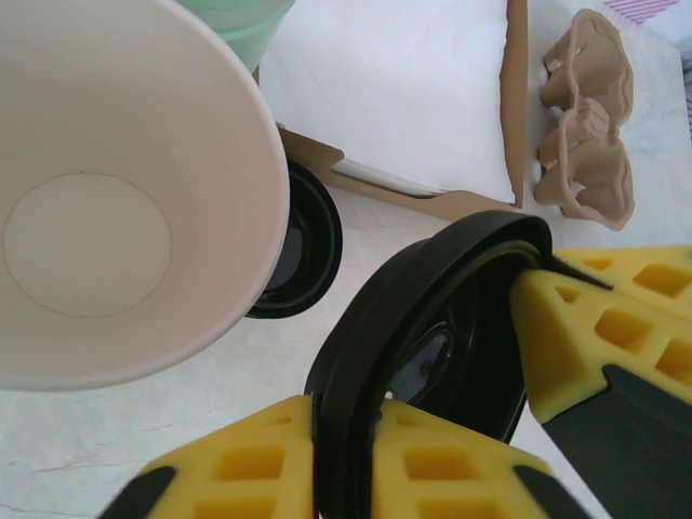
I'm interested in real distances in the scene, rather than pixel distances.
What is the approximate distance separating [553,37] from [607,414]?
19.08 inches

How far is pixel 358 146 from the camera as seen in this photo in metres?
0.255

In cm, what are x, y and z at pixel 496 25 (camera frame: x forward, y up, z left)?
(33.8, 18.9, -12.6)

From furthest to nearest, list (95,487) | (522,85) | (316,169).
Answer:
(522,85) > (316,169) > (95,487)

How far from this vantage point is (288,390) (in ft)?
0.857

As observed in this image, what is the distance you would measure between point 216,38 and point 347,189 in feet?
0.658

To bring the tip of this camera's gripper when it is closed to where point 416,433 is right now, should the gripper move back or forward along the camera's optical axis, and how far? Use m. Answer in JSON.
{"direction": "back", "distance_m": 0.019}

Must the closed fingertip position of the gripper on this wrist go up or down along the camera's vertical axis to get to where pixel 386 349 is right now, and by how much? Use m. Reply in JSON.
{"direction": "up", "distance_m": 0.020}

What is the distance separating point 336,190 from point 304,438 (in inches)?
9.33

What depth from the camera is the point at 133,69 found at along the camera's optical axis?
4.41 inches

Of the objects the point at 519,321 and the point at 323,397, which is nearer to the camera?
the point at 323,397

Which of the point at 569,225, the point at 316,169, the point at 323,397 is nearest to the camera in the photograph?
the point at 323,397

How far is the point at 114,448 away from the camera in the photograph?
0.213 metres

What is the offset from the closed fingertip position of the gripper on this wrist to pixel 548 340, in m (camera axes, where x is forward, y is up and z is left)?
(0.012, 0.015, -0.051)

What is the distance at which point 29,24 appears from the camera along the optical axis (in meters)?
0.094

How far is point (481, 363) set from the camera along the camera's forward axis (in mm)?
132

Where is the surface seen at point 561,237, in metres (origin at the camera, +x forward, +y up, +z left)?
(0.415, 0.023, -0.218)

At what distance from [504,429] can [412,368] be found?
0.035 metres

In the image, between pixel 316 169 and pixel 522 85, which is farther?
pixel 522 85

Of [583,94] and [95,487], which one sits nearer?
[95,487]

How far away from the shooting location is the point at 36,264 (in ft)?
0.539

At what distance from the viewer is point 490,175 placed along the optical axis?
0.305 metres

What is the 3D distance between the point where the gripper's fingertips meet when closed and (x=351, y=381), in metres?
0.023

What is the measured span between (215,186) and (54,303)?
3.59 inches

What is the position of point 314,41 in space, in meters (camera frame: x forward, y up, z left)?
(0.248, 0.129, 0.015)

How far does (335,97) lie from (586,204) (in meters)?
0.301

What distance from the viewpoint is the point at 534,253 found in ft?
0.353
